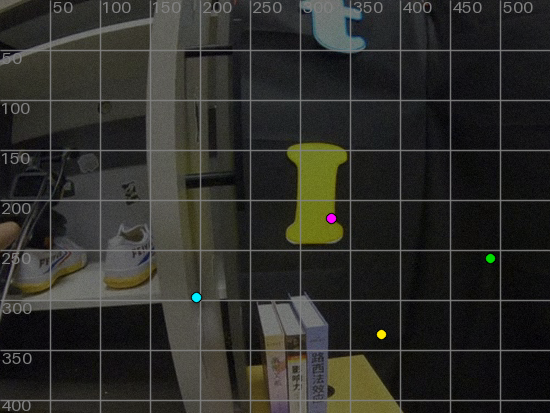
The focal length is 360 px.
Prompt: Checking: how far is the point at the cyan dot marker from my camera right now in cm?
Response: 19.8

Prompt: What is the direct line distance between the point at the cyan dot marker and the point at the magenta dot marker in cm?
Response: 74.2

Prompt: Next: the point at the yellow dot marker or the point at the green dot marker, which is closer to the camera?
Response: point at the green dot marker

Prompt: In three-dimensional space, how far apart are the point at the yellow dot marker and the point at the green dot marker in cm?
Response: 44.8

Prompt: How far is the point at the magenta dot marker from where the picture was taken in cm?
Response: 91.4

